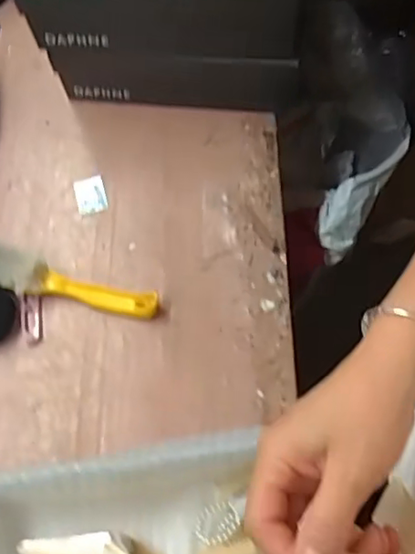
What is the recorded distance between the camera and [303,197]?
84.7cm

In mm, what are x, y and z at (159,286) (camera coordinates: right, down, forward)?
(-55, 9, 659)

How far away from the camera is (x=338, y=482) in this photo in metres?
0.30

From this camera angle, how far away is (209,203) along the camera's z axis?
692 mm

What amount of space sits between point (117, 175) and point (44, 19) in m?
0.19

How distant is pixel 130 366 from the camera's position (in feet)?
2.08

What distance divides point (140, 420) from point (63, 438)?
82 millimetres

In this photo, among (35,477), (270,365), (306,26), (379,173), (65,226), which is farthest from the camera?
(306,26)

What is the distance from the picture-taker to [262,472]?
0.32 m

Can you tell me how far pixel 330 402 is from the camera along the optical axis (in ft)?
1.07

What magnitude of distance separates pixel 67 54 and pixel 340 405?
0.53 meters

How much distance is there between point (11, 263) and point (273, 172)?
31.7 cm

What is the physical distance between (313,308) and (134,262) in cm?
72.3

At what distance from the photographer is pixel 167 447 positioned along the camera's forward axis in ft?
1.68

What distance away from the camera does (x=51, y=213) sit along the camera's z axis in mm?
697

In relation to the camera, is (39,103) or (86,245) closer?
(86,245)

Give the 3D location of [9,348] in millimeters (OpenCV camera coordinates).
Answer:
(-219, 77, 649)

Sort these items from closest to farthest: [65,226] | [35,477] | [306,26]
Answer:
[35,477] < [65,226] < [306,26]

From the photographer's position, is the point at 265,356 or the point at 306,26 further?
the point at 306,26

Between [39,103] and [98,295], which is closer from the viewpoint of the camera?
[98,295]

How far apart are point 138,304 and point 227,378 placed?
12.4cm

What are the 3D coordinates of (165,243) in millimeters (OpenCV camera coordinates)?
(-49, -41, 679)

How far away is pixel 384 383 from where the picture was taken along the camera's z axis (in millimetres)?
325
